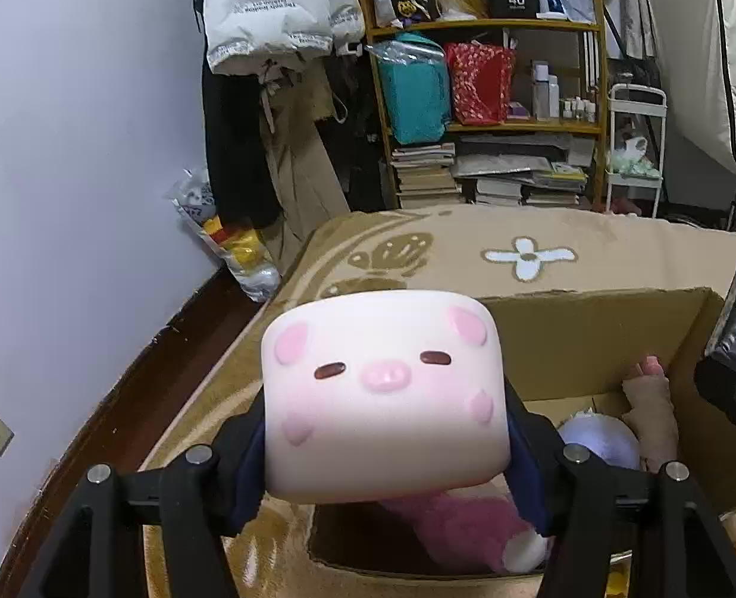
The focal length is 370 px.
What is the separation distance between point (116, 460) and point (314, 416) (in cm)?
106.7

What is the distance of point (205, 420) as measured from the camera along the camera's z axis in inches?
12.24

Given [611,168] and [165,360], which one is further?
[165,360]

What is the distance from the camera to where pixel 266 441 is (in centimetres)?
8.6

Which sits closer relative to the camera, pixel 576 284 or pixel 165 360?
pixel 576 284

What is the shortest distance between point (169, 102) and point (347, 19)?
1.930 feet

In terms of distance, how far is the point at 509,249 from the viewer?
420 millimetres

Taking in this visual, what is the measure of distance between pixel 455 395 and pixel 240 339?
0.374 meters

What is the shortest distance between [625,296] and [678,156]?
4.477 ft

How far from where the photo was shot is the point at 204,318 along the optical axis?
1.163 m

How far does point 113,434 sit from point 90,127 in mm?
841

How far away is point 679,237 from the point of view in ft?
1.258

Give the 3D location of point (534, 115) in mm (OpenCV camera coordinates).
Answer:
(515, -572, 957)

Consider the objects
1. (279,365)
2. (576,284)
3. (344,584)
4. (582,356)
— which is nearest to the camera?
(279,365)

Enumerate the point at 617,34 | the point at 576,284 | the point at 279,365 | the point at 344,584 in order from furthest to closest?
the point at 617,34
the point at 576,284
the point at 344,584
the point at 279,365

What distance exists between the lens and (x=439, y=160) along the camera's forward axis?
1.024 metres

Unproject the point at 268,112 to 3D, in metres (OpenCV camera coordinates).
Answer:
(-0.274, -0.497, 0.869)

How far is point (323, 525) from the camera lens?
0.125 metres

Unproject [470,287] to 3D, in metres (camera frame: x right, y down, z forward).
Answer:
(0.107, -0.012, 0.374)

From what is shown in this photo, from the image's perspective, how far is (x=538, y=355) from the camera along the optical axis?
21.9cm

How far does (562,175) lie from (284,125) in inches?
33.31

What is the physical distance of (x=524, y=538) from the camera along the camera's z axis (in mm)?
95

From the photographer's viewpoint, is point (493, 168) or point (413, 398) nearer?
point (413, 398)
